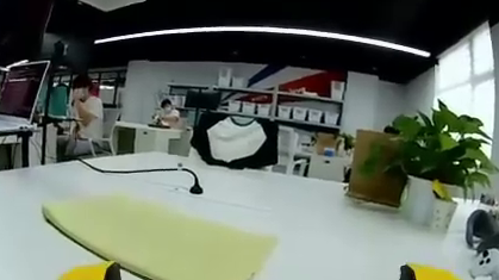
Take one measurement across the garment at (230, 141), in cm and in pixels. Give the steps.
Physical size: about 46.3 cm
Opposite edges: (191, 136), (276, 147)
Size in pixels = sqrt((276 - 191)^2 + (147 - 136)^2) = 86 px
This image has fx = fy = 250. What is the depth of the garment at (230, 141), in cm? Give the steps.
Distance from the camera = focal length * physical size / size in pixels = 250 * 46.3 / 86 = 134.6 cm
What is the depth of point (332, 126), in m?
4.971
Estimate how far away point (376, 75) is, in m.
4.866
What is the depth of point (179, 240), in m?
0.365
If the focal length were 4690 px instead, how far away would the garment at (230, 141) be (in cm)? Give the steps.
Distance from the camera = focal length * physical size / size in pixels = 4690 * 46.3 / 86 = 2525.0 cm
